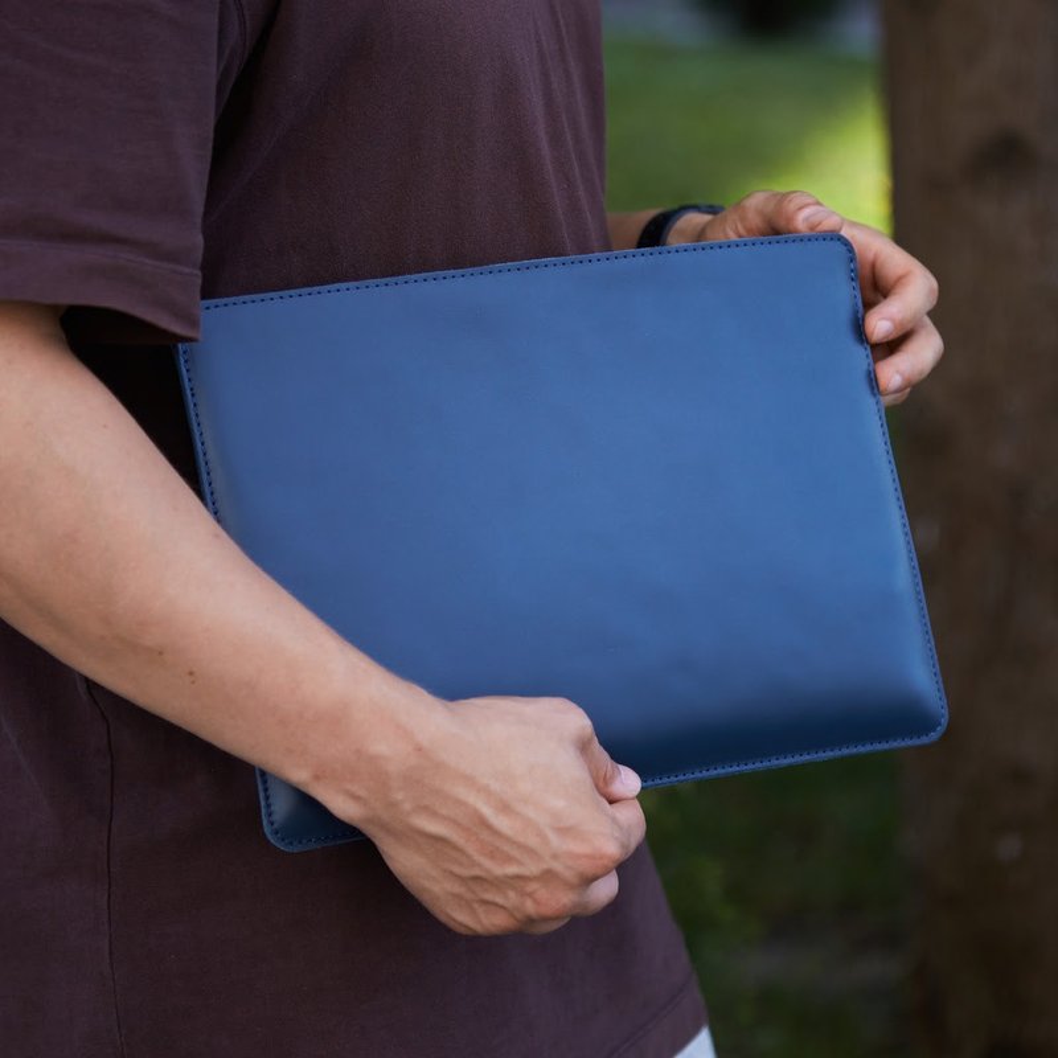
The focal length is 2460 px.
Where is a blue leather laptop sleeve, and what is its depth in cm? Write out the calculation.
Position in the image: (586, 499)
Endpoints: (189, 398), (919, 583)
Apparent span = √((919 − 189)² + (583 − 398)²) = 753 px
Physical span ≈ 34.5 cm
Depth = focal length × physical span ÷ apparent span = 2460 × 34.5 ÷ 753 = 112.7 cm
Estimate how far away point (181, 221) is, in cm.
100.4
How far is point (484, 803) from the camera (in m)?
1.022
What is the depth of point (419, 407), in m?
1.105
